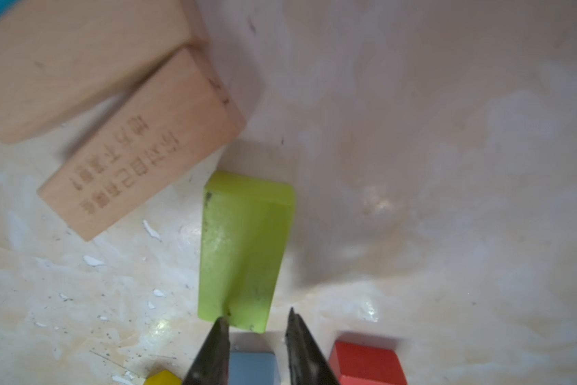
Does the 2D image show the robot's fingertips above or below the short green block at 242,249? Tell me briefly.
In the 2D image, the robot's fingertips are below the short green block at 242,249.

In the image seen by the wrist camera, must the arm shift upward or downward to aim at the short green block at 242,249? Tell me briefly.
It has to go up to point at the short green block at 242,249.

